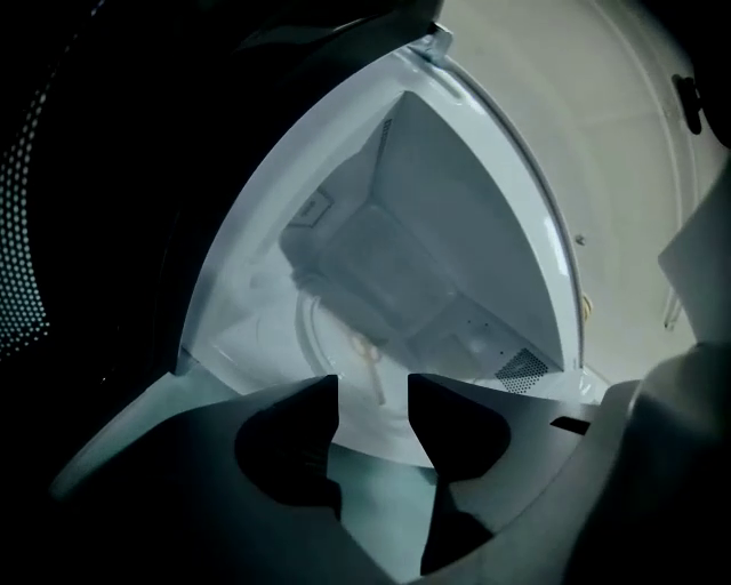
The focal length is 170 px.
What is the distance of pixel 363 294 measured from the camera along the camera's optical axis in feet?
1.177

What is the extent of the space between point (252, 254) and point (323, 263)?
0.265m

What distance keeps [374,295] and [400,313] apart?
7.4 cm

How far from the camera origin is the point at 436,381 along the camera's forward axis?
0.069 metres

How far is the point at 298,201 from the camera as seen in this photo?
0.231 ft

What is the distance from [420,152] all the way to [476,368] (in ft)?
1.012

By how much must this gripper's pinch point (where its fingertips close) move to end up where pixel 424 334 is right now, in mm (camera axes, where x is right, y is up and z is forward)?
(116, -49, 262)

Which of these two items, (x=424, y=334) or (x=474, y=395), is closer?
(x=474, y=395)

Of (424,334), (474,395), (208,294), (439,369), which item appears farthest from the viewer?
(424,334)

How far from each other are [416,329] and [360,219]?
26.9cm

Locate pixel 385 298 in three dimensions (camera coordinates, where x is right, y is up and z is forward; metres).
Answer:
(0.035, -0.021, 0.364)

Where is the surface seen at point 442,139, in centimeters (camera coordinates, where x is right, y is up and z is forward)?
(4.0, 8.1, 7.2)

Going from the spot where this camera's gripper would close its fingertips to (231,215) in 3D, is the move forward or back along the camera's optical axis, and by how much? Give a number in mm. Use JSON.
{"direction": "back", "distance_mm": 56}

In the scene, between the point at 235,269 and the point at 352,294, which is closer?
the point at 235,269

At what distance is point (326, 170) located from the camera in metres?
0.067

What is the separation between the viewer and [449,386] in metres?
0.060

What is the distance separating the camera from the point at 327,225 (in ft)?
0.878

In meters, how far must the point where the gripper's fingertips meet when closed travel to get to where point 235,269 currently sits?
0.103

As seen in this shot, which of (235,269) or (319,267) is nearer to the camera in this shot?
(235,269)

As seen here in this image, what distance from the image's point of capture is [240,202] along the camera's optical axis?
5.3 centimetres

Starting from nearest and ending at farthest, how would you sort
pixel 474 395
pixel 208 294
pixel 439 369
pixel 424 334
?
pixel 474 395, pixel 208 294, pixel 439 369, pixel 424 334

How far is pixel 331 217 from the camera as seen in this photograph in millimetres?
258

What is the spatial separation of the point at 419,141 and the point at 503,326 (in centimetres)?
28.6

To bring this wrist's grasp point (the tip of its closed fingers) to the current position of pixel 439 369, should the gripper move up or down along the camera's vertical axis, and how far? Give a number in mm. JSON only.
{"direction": "down", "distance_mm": 101}

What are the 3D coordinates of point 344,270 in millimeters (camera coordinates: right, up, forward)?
(-49, 38, 341)

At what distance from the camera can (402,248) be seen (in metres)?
0.327

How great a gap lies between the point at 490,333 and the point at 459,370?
8.6cm
